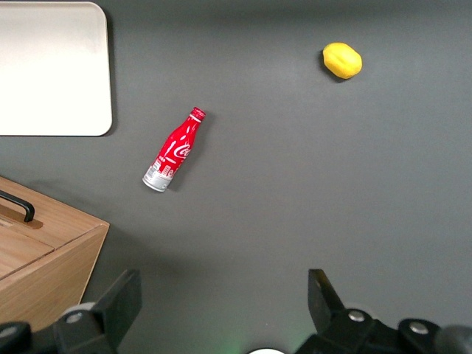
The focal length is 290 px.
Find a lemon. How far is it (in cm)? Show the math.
Position in the image: (343, 60)
Endpoints: (326, 46), (357, 73)
Size in pixels = sqrt((357 - 326)^2 + (73 - 46)^2) = 41 px
Physical size: about 8.0 cm
Depth = focal length * physical size / size in pixels = 290 * 8.0 / 41 = 56.6 cm
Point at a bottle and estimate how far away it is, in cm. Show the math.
Position in the image: (175, 149)
Endpoints: (151, 187), (200, 110)
Size in pixels = sqrt((200 - 151)^2 + (187 - 110)^2) = 91 px
Physical size: about 18.4 cm
Depth = focal length * physical size / size in pixels = 290 * 18.4 / 91 = 58.6 cm
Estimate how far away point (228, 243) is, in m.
0.644
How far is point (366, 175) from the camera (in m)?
0.620
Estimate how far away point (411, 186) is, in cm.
62.2
